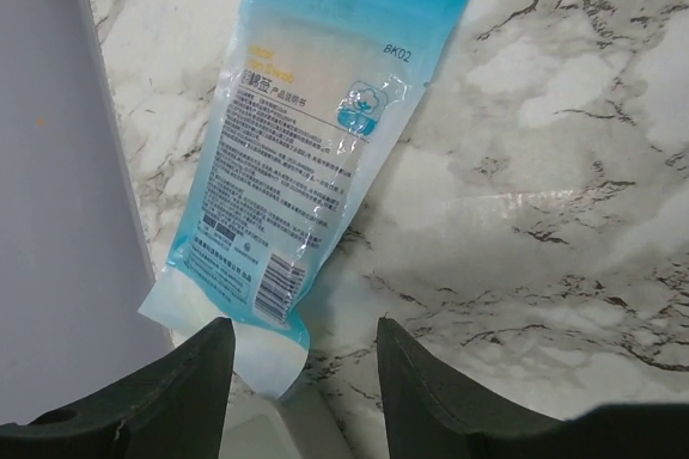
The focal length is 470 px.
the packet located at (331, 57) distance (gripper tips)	10.8 centimeters
